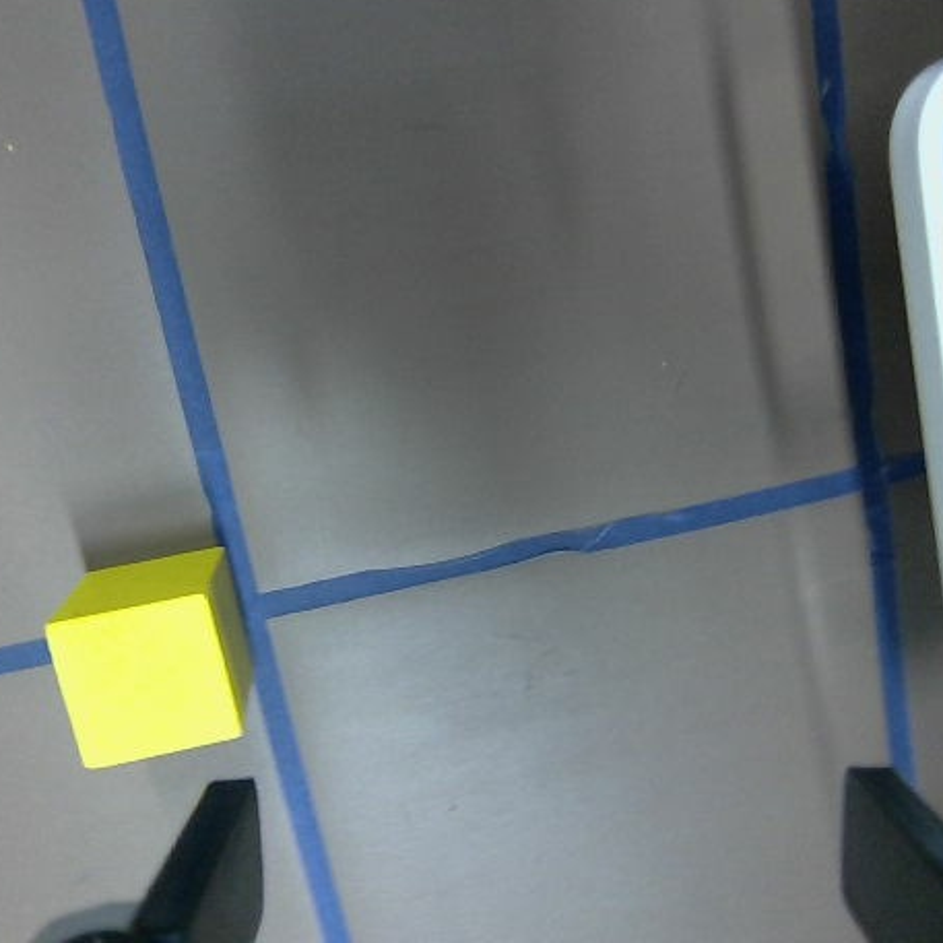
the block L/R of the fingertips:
Left
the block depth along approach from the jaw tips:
5.3in
